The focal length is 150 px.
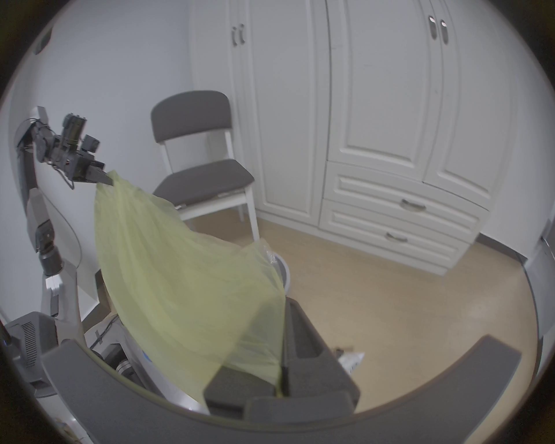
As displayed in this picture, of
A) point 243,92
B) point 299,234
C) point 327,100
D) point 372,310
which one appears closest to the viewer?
point 327,100

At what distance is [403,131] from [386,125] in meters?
0.062

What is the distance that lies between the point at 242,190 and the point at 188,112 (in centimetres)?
48.7

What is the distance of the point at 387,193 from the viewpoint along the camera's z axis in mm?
523

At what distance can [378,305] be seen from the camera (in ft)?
1.684

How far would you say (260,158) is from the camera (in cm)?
74.5

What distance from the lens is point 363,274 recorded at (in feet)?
2.123

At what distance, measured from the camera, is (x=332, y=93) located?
1.374 ft

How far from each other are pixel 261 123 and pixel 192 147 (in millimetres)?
702

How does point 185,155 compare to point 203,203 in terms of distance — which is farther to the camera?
point 185,155

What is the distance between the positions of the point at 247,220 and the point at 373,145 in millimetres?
851

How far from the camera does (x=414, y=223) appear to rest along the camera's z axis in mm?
516

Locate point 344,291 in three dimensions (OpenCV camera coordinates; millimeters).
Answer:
(295, 303, 591)

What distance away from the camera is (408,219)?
523mm

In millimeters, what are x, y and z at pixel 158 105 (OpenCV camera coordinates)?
(-546, -536, 459)

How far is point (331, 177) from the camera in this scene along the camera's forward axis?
0.618 meters

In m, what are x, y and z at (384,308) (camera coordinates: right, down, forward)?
(0.451, 0.365, 0.498)

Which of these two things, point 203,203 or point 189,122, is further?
point 189,122

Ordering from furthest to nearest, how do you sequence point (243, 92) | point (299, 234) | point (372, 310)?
point (299, 234), point (243, 92), point (372, 310)

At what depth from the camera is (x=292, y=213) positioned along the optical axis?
85.2 cm

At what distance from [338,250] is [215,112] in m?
0.942

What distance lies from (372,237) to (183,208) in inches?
32.23
